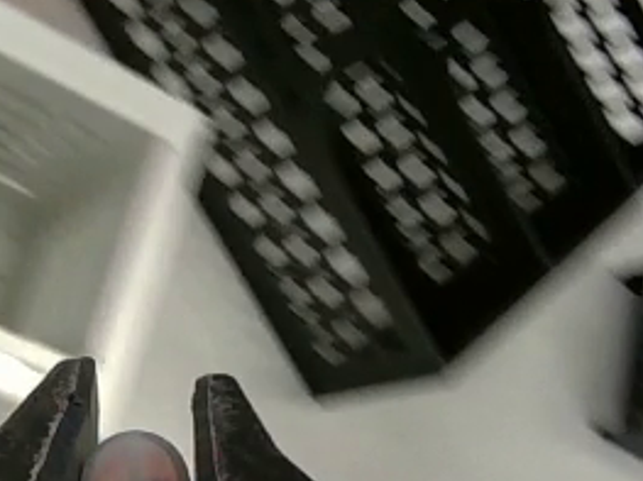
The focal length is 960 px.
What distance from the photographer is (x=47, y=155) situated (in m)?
0.311

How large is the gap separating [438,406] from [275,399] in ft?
0.329

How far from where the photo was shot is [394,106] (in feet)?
1.552

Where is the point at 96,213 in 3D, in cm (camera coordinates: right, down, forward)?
(-7.5, -0.9, 31.4)

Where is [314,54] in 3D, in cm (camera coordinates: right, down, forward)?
(-0.4, -6.8, 35.7)

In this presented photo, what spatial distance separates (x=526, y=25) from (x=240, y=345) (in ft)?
0.842

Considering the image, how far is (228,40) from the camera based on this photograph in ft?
1.257

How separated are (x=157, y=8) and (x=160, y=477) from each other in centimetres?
31.6

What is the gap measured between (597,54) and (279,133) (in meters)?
0.252

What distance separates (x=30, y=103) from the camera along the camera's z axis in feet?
0.937

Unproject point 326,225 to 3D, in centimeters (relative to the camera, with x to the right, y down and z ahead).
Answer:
(0.1, -0.6, 39.7)

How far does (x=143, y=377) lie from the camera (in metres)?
0.408

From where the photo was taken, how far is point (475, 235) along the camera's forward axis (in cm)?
47.5

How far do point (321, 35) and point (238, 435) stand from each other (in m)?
0.258

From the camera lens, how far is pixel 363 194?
0.495 m

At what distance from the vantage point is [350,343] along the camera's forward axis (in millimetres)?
421

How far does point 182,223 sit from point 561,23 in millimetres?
260

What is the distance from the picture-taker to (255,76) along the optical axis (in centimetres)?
38.3
